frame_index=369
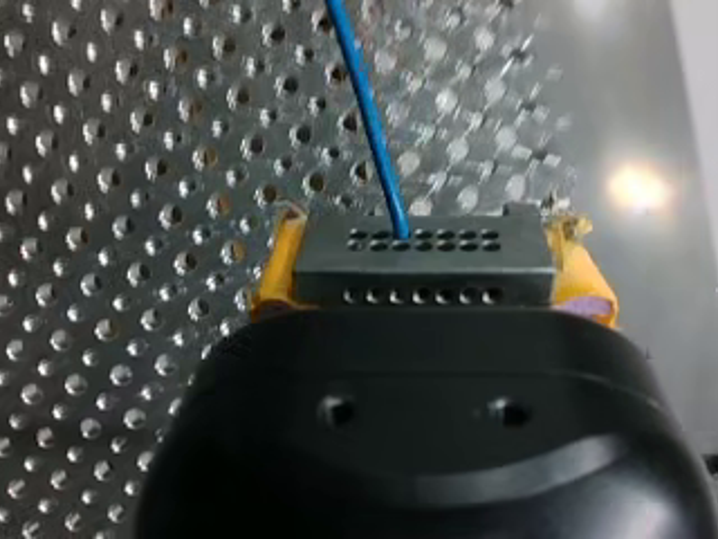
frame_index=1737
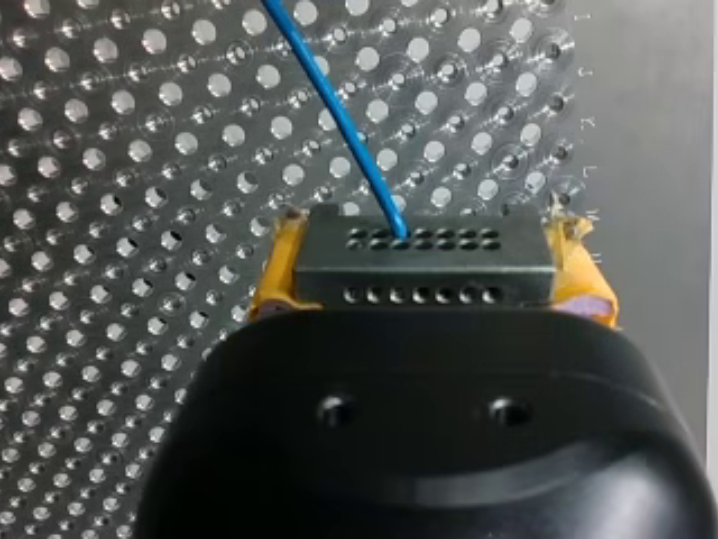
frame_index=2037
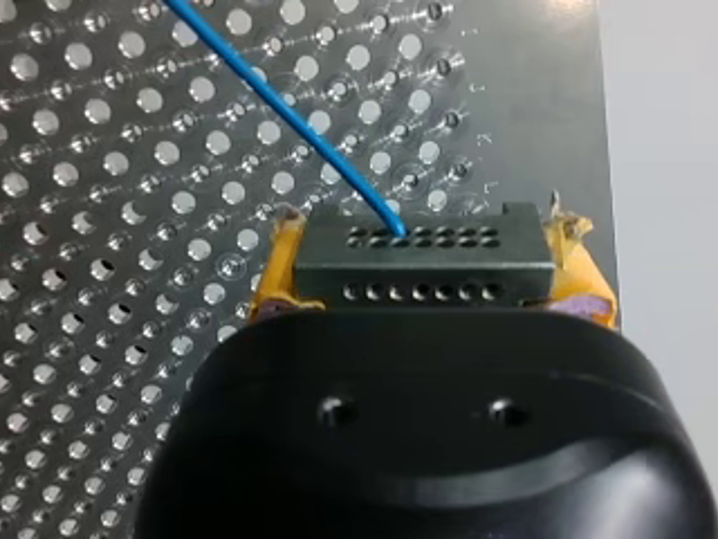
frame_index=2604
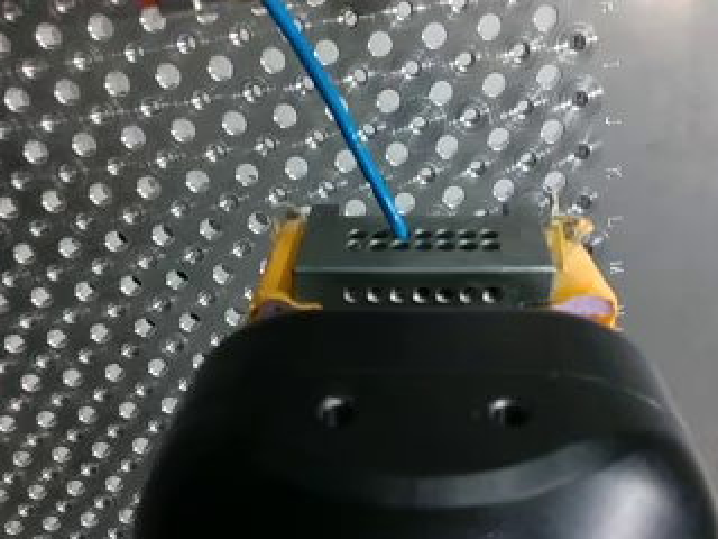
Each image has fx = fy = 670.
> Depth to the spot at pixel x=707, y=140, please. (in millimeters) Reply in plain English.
The depth of the spot at pixel x=707, y=140 is 251 millimeters.
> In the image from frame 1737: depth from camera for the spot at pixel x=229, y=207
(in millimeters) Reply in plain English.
The range from the camera to the spot at pixel x=229, y=207 is 298 millimeters.
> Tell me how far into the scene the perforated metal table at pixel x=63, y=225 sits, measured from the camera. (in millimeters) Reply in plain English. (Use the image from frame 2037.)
Measured from the camera, the perforated metal table at pixel x=63, y=225 is 278 millimeters away.
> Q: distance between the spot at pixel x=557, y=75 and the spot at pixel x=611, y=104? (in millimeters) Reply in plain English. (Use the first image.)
The distance separating the spot at pixel x=557, y=75 and the spot at pixel x=611, y=104 is roughly 24 millimeters.
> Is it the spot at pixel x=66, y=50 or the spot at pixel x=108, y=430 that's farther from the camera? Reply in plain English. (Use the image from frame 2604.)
Of the spot at pixel x=66, y=50 and the spot at pixel x=108, y=430, the camera is farther from the spot at pixel x=108, y=430.
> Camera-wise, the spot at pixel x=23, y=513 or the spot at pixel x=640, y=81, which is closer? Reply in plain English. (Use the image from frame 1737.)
Comparing the spot at pixel x=23, y=513 with the spot at pixel x=640, y=81, the nearer to the camera is the spot at pixel x=640, y=81.
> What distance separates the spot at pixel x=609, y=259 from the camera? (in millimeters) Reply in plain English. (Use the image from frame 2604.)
The spot at pixel x=609, y=259 appears at a camera distance of 273 millimeters.
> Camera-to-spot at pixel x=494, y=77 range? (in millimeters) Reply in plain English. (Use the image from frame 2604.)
The estimated depth of the spot at pixel x=494, y=77 from the camera is 249 millimeters.
